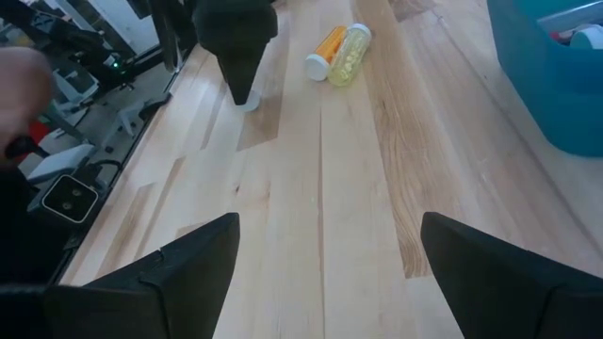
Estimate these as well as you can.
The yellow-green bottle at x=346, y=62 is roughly 0.9 inches across.
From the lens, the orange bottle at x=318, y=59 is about 11.4 inches away.
